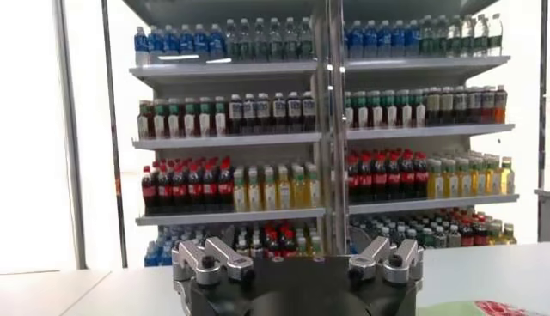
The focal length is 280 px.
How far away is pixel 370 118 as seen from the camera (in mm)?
1399

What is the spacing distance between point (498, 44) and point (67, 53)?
8.307 feet

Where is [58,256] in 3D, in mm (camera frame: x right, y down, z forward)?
(-1496, 646, 1934)

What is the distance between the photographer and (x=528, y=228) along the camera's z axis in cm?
208.8

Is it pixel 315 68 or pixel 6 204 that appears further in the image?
pixel 6 204

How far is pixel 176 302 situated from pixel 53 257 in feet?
6.645

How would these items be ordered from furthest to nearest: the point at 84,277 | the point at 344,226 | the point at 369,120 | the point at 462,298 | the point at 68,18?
the point at 68,18 → the point at 369,120 → the point at 344,226 → the point at 84,277 → the point at 462,298

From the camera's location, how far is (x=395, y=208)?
1.368 metres

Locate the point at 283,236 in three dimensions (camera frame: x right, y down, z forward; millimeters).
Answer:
(40, 360, 1382)

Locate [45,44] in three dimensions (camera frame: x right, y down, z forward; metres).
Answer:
(-1.502, -0.772, 1.835)

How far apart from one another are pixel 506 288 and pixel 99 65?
7.428ft

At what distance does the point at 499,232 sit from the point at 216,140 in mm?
1461

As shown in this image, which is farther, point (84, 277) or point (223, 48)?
point (223, 48)

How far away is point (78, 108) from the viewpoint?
1885 millimetres

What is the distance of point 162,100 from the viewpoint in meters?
1.351

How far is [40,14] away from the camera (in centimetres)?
181.7

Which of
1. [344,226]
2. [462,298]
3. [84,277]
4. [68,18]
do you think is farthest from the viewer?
[68,18]

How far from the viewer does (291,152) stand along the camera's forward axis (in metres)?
1.655

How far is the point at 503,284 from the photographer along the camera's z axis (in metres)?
0.495

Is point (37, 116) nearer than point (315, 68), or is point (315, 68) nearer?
point (315, 68)

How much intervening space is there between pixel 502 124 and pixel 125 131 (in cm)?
214.5

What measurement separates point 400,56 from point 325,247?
1.039m

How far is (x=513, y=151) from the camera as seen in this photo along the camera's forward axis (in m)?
2.028
